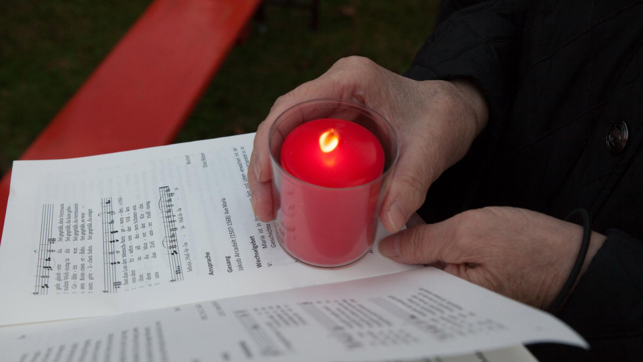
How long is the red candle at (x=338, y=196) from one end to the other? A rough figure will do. 0.08 m
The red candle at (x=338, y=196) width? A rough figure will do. 0.05 m
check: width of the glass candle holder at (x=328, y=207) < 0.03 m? No
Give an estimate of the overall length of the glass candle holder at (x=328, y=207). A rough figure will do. 0.09 m
